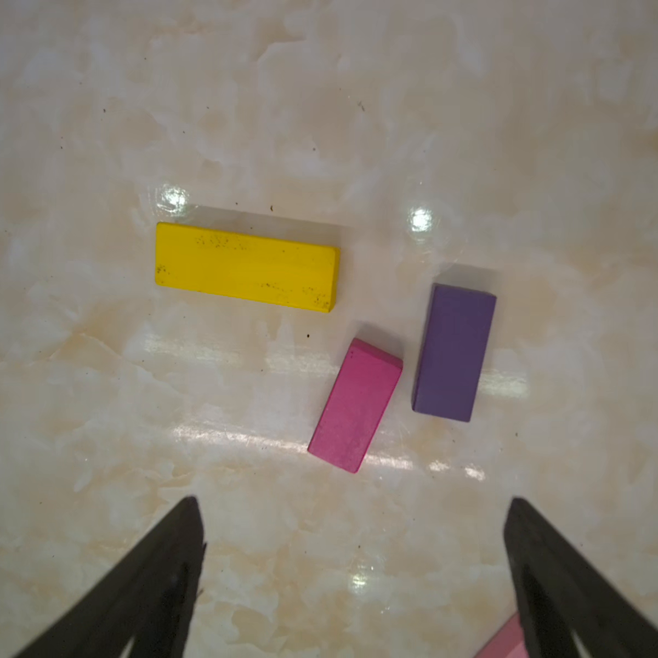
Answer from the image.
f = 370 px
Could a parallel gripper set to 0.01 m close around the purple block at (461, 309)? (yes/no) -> No.
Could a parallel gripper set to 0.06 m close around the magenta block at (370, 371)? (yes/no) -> Yes.
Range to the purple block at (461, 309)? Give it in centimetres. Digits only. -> 17.7
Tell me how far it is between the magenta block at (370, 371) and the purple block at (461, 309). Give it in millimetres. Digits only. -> 53
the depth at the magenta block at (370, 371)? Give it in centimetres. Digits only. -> 18.6
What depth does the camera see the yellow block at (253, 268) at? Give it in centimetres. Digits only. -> 18.4
